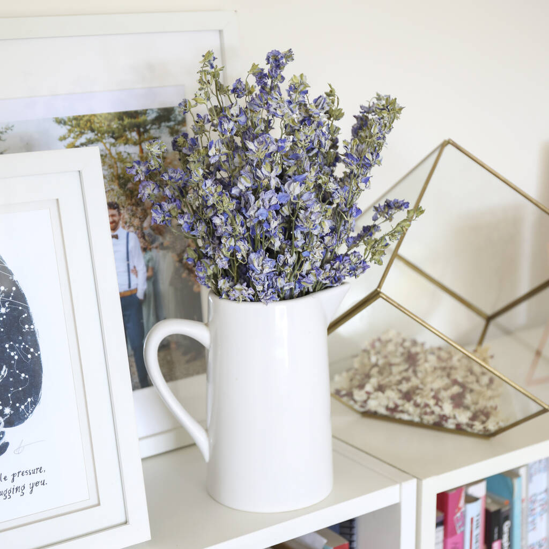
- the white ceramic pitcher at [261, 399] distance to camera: 34.6 inches
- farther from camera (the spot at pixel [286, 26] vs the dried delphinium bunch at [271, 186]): the spot at pixel [286, 26]
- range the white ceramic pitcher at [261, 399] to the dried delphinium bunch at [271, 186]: 7.7 inches
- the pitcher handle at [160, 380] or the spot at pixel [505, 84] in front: the pitcher handle at [160, 380]
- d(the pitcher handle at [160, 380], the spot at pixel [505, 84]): 25.3 inches
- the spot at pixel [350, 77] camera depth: 44.4 inches
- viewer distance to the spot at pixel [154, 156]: 34.2 inches
